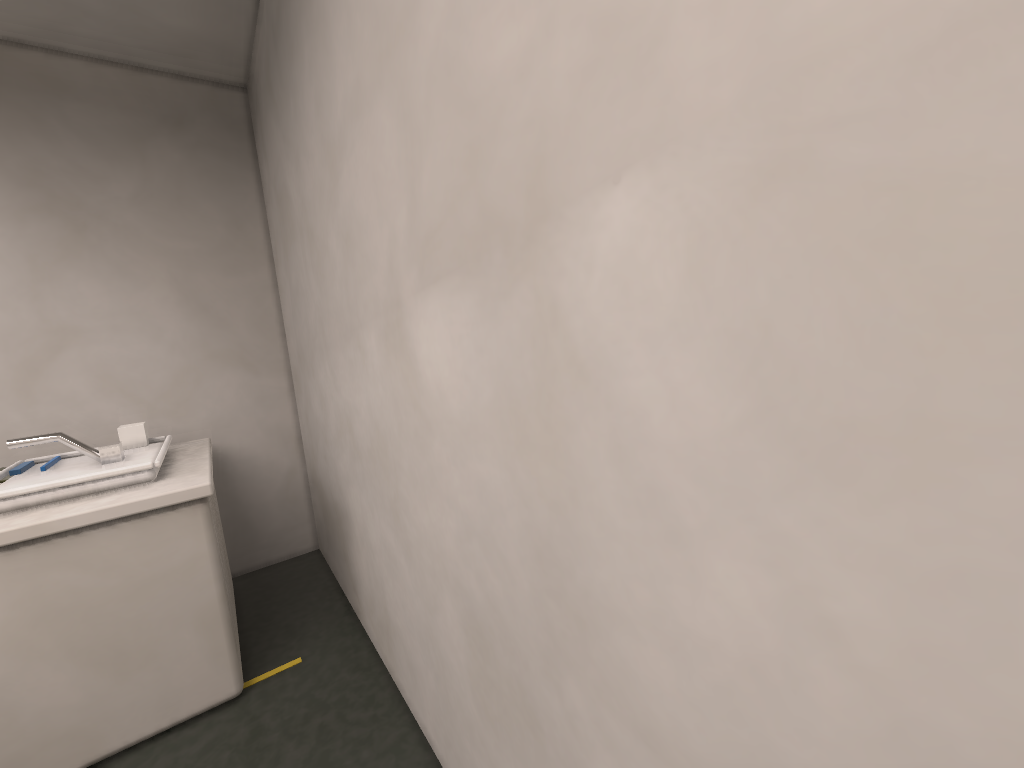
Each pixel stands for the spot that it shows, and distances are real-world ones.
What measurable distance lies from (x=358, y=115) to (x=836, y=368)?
1150 millimetres

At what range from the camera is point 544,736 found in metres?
0.77

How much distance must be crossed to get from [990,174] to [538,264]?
1.371ft

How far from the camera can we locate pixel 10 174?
6.204ft

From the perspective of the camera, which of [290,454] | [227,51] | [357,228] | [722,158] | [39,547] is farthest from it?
[290,454]

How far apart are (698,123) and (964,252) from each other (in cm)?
22.2

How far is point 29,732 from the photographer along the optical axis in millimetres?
1295

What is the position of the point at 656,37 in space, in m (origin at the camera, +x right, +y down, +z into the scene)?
(0.134, -0.322, 0.405)

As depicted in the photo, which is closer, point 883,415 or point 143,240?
point 883,415

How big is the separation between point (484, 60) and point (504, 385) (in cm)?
47.2

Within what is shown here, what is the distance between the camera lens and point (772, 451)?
375 mm

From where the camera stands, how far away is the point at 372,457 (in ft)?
4.63

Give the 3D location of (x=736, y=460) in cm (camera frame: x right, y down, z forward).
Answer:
(20.7, 7.1, 40.3)

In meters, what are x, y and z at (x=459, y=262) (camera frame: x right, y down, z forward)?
(-0.092, -0.213, 0.765)

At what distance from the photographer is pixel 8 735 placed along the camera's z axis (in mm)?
1271

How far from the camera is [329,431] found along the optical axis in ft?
6.29

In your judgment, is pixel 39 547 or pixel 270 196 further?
pixel 270 196

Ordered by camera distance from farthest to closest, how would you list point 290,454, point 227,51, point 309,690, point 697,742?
point 290,454, point 227,51, point 309,690, point 697,742

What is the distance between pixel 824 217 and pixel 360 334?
47.66 inches

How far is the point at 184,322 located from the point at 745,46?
2692mm

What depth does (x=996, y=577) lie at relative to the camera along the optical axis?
274 millimetres

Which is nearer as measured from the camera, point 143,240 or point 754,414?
point 754,414

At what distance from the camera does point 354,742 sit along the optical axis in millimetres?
1393
